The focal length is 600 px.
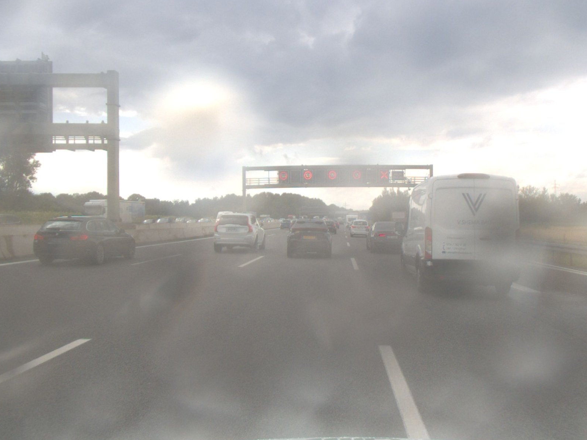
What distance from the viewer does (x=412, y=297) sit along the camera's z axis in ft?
39.2

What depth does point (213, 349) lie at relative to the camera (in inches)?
284

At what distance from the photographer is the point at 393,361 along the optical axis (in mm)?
6589

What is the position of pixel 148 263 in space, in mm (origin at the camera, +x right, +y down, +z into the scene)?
(-5007, 1438, 21008)

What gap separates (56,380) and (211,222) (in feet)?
65.1

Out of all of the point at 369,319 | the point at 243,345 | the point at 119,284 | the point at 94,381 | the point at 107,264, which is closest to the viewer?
the point at 94,381

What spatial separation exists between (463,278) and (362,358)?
5183 millimetres

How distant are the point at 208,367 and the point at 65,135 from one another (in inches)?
1337

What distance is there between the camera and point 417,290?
43.4ft

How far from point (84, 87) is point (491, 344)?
34.4m

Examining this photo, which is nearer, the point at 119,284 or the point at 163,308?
the point at 163,308

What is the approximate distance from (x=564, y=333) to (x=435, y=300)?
139 inches

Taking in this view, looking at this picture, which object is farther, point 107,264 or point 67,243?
point 107,264

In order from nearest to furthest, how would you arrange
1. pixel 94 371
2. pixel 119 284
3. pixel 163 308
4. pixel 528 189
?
pixel 94 371 → pixel 163 308 → pixel 528 189 → pixel 119 284

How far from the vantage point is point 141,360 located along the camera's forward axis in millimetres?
6580

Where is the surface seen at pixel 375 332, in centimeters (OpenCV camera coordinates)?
(112, 148, 819)

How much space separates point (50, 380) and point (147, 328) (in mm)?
2535

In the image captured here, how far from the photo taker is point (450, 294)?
11284 mm

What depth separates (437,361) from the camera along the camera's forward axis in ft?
21.6

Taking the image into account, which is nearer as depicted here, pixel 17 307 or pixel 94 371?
pixel 94 371

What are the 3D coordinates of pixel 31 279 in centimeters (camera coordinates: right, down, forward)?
(-694, 150, 1621)

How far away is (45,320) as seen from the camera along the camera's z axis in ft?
30.0

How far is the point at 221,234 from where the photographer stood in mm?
25529
